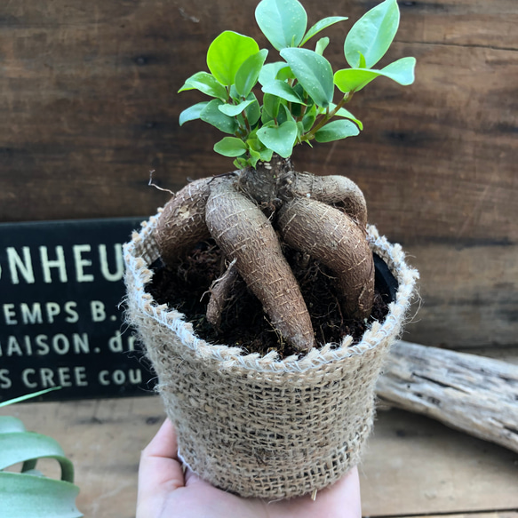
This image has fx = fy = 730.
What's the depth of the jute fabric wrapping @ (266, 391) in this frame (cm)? 29.3 centimeters
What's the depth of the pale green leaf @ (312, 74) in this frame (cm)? 26.6 centimeters
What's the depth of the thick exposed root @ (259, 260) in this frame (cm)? 28.8 centimeters
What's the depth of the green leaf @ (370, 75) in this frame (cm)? 25.8 centimeters
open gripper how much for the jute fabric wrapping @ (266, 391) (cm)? 11.2 centimeters
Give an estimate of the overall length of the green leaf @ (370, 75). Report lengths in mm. 29 millimeters
